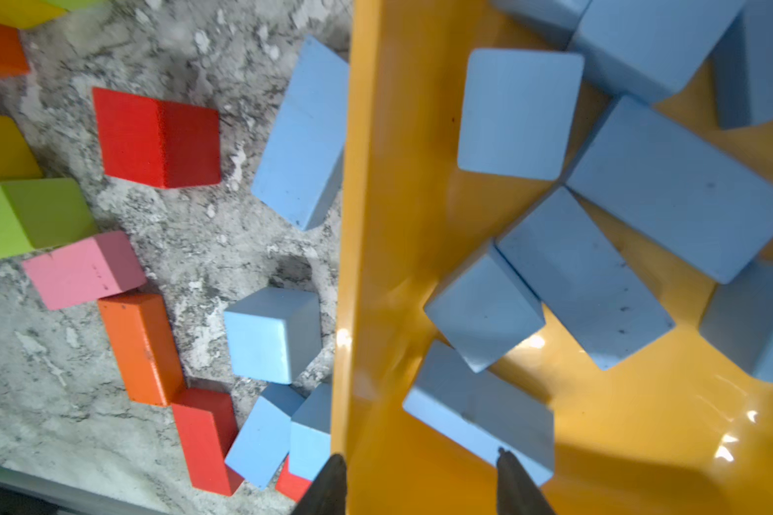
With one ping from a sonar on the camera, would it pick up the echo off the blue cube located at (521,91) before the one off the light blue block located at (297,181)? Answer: Yes
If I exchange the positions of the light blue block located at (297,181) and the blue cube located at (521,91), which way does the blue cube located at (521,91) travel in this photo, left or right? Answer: Left
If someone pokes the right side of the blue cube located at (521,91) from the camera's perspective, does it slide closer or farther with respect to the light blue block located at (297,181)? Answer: Closer
